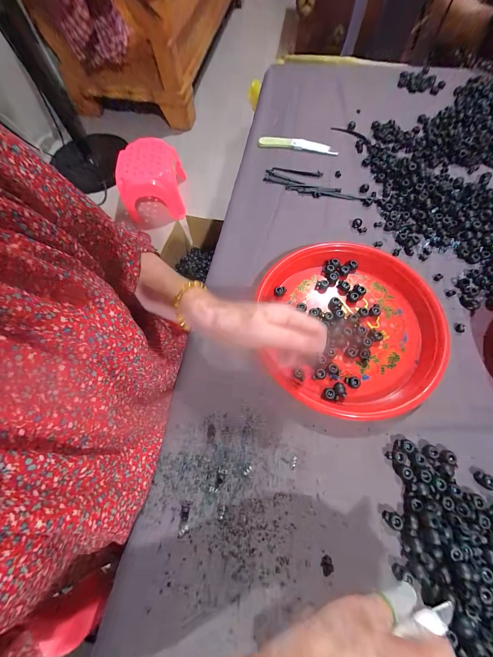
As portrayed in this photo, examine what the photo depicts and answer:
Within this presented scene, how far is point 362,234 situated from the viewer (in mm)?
429

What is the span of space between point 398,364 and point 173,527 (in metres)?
0.338

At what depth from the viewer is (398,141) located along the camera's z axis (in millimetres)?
508

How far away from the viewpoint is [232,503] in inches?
11.36

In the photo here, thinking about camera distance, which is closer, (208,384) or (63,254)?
(63,254)

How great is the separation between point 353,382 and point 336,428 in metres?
0.061

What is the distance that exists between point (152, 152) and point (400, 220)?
106.8 cm

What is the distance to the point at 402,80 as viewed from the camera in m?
0.623

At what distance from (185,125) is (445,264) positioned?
1.619 m

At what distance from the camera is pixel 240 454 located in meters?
0.306

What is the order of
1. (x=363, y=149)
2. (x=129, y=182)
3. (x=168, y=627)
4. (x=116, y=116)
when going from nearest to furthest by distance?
(x=168, y=627) < (x=363, y=149) < (x=129, y=182) < (x=116, y=116)

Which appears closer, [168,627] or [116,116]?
[168,627]

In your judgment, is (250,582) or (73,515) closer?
(73,515)

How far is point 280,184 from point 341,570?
22.86 inches

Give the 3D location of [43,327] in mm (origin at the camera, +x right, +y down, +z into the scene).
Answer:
(-138, -1, 173)

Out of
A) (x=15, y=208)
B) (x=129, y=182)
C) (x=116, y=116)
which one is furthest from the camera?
(x=116, y=116)

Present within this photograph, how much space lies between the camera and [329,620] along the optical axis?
0.608 feet

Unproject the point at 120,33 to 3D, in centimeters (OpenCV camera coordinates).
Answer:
(-54.4, -128.9, 106.5)

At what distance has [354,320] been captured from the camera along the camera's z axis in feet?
1.152

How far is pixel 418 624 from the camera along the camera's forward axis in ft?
0.636

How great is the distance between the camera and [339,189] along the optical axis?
466 mm

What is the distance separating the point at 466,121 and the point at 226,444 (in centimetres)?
79.0

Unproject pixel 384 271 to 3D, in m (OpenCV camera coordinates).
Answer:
(0.211, -0.087, 0.370)
